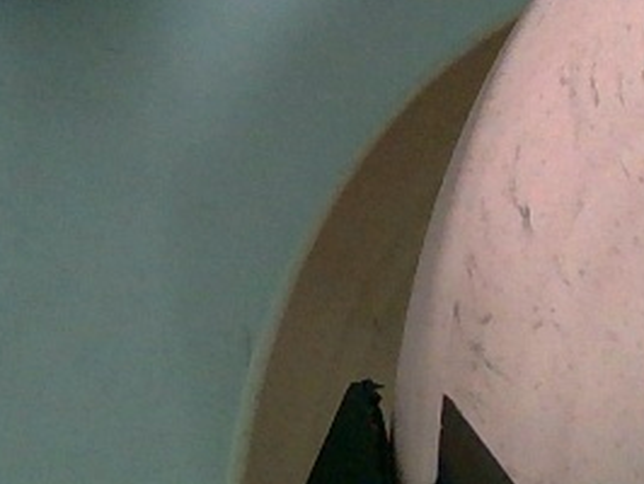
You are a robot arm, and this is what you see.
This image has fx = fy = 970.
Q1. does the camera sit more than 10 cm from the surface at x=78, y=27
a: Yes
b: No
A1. a

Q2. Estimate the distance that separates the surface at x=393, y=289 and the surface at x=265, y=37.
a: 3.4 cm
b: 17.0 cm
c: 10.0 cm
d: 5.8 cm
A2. d

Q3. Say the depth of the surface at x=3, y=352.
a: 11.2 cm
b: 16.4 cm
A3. b

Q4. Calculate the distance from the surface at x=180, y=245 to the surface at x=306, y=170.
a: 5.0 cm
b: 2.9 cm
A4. b

